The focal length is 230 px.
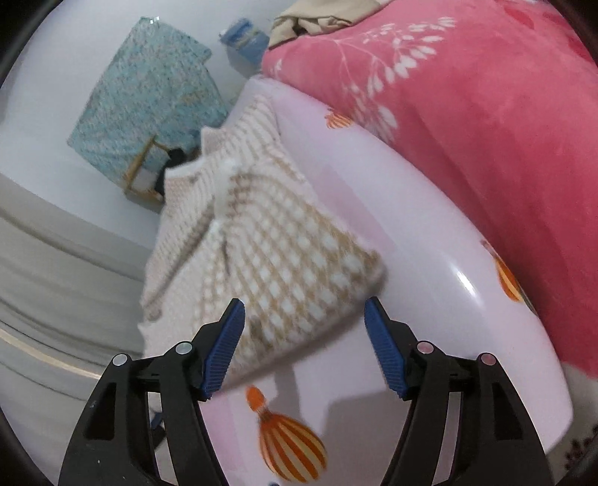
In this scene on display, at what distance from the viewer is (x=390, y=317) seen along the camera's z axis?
116 mm

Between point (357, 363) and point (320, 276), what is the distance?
5.6 centimetres

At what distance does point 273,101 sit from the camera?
31.0 cm

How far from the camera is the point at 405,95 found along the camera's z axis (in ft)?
0.452

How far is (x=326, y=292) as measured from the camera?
0.401 feet

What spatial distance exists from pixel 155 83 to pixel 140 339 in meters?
1.829

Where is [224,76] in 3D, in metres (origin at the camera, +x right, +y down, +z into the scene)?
(-0.609, -1.287, 1.325)

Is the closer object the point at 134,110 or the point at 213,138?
the point at 213,138

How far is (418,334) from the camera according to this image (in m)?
0.103

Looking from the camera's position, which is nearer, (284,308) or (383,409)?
(383,409)

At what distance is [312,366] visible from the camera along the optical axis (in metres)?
0.136

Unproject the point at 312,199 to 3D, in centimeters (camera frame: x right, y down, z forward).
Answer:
(0.6, -3.2, 15.8)

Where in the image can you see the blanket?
(486,112)

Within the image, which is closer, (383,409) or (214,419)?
(383,409)

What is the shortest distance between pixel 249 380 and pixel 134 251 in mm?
1743

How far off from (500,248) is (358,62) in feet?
0.747

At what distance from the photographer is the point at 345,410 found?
10.9cm

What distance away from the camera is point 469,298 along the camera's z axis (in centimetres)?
9.2
